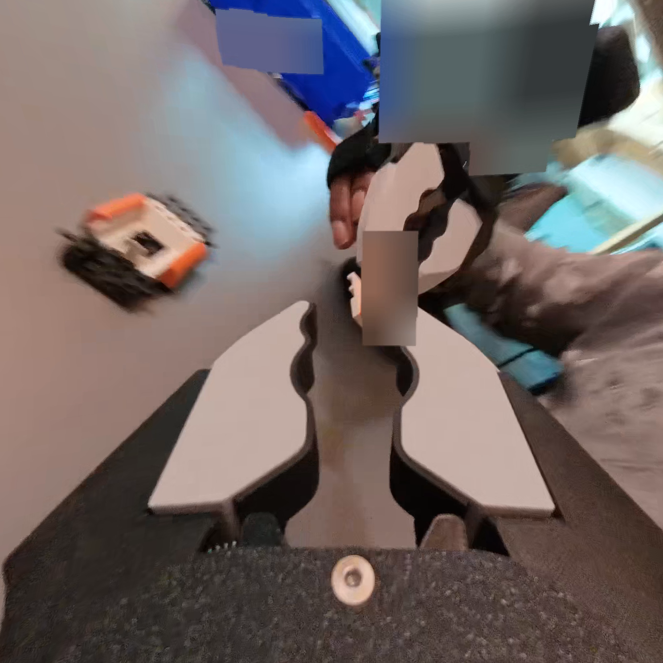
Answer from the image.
### please estimate depth for the grey bench at (47, 113)
Approximately 8.5 inches.

### I'd like the distance from the camera to the partly built lego car at (135, 247).
Approximately 7.7 inches.

### how far is it the point at (60, 482) to the partly built lego car at (135, 247)
Approximately 4.6 inches.

### Quick one: depth of the point at (60, 482)?
Approximately 5.0 inches.

### What is the direct line distance between the grey bench at (47, 113) and the point at (326, 649)?
Approximately 11.2 inches.

### When you look at this picture and think about how far things are from the camera, which would you say is nearer, the point at (234, 385) or the point at (653, 21)?
The point at (234, 385).

### Which is further off, the point at (62, 75) or the point at (535, 273)?
The point at (535, 273).

